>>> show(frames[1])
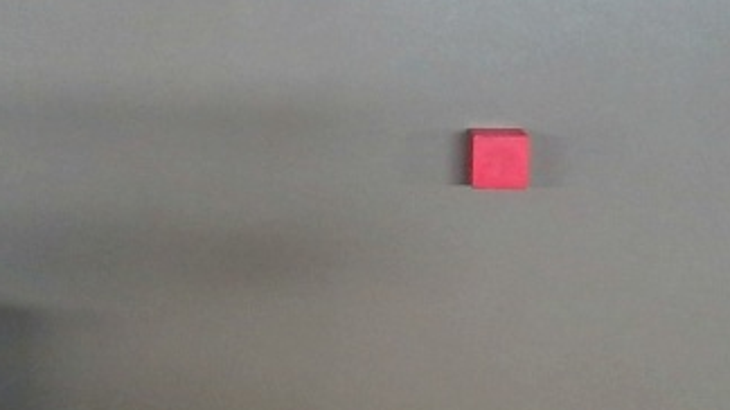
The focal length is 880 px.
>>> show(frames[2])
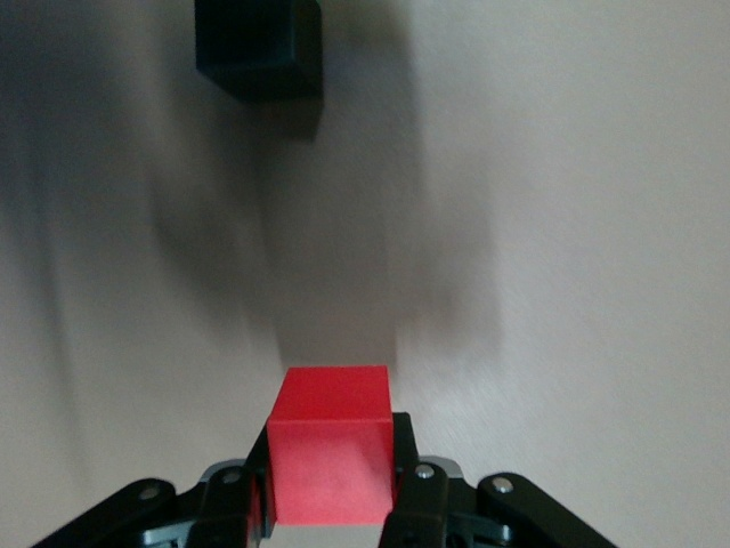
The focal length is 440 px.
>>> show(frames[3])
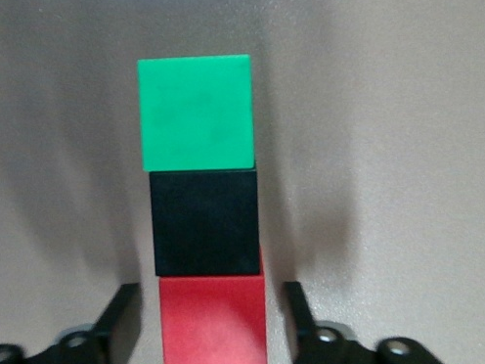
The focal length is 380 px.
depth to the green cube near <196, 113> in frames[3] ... 11 centimetres.
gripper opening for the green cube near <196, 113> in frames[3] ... 3 centimetres.
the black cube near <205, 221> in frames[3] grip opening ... 3 centimetres.
